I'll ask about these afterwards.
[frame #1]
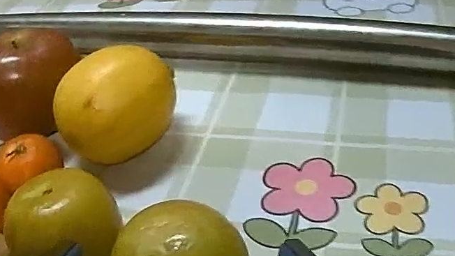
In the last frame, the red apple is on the left.
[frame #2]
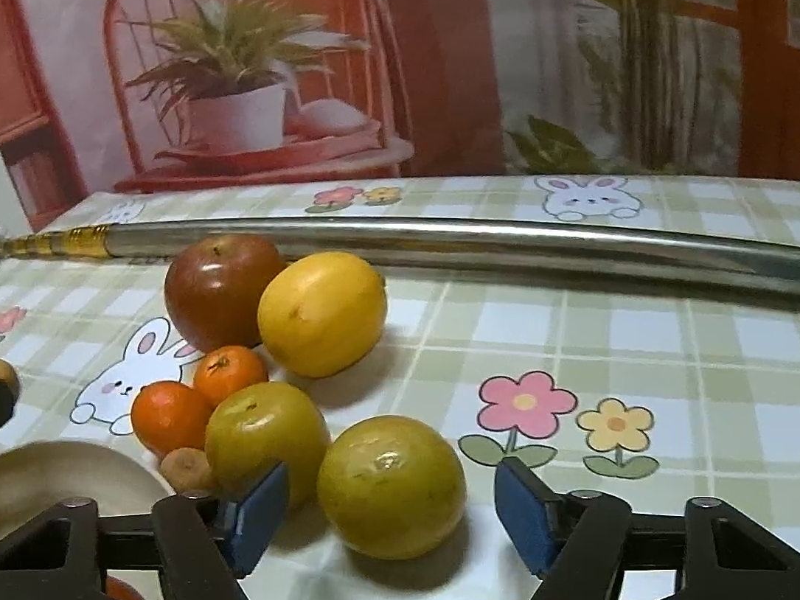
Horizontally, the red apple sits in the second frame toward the left.
